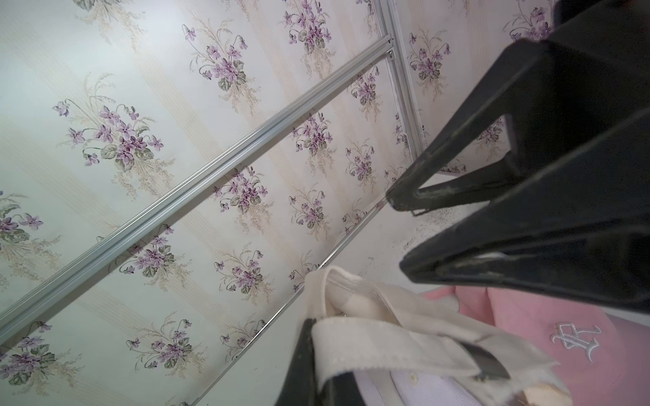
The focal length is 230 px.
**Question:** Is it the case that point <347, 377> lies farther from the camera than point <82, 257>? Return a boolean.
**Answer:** false

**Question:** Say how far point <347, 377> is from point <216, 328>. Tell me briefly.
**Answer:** Estimated: 619 millimetres.

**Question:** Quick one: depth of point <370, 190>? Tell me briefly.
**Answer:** Roughly 773 millimetres from the viewpoint.

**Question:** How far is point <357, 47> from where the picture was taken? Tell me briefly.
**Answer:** About 614 millimetres from the camera.

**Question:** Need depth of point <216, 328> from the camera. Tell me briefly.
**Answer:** 564 millimetres or so.

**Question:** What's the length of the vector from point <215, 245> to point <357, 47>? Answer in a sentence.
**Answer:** I get 600 millimetres.

